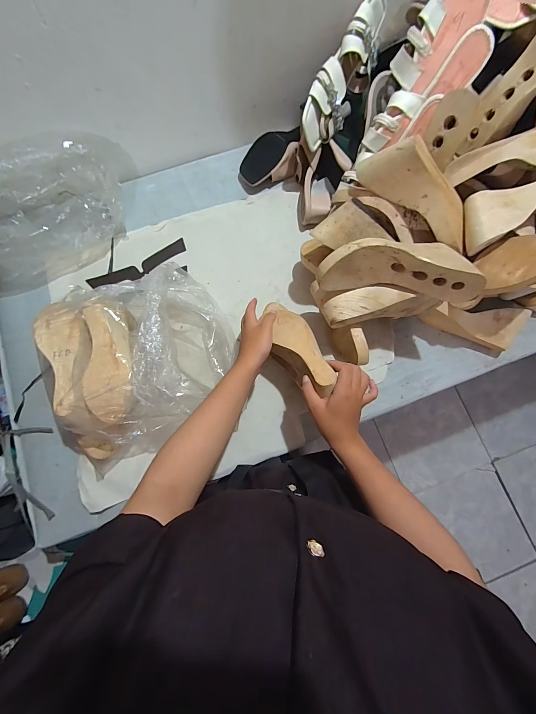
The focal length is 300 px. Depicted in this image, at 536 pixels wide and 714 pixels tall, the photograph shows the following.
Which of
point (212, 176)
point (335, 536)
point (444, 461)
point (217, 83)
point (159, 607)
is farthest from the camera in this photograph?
point (444, 461)

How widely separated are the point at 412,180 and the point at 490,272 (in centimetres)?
19.2

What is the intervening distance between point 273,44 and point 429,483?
1496 mm

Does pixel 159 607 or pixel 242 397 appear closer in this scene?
pixel 159 607

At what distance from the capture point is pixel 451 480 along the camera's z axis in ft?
4.209

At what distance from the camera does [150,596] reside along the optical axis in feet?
0.653

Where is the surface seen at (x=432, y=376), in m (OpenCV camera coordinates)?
(0.325, 0.039, 0.593)

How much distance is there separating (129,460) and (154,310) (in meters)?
0.295

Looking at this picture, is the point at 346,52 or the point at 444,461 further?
the point at 444,461

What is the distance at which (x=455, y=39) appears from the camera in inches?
17.34

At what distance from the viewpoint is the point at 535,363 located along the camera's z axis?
4.360 feet

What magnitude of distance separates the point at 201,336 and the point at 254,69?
516 mm

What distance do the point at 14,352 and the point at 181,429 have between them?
45.0cm

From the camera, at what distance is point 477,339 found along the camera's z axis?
0.575m

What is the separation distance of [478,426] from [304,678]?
150.4cm

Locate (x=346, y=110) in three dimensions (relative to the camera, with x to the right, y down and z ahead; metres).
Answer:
(0.151, -0.476, 0.578)

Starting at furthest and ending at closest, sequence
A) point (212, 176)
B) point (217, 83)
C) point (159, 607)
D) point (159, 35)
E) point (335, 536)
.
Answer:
1. point (212, 176)
2. point (217, 83)
3. point (159, 35)
4. point (335, 536)
5. point (159, 607)

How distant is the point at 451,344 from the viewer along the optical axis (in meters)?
0.615

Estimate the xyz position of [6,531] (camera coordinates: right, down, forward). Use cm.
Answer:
(-52.7, 35.2, 60.4)

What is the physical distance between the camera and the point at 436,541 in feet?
1.113

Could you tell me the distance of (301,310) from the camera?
0.614 metres

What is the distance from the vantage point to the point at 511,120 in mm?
495
